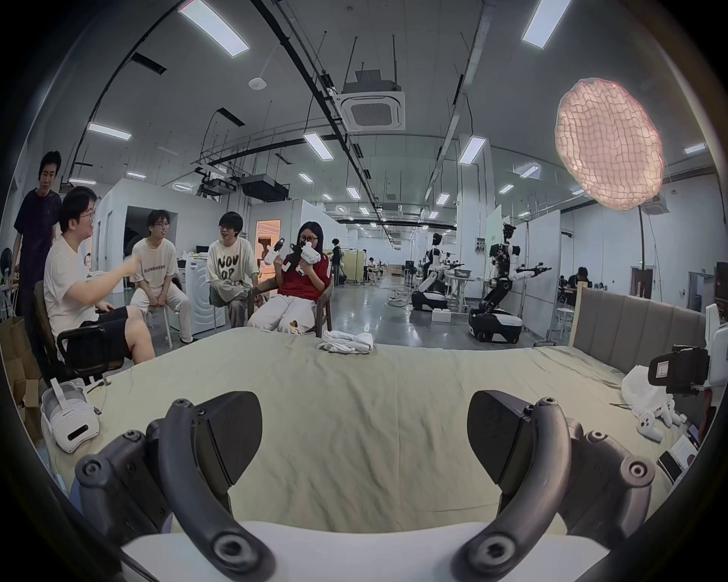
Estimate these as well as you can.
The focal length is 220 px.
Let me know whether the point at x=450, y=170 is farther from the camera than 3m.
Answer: yes
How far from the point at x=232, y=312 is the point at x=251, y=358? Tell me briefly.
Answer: That's roughly 0.98m.
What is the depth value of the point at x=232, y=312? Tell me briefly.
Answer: 1.49m, roughly.
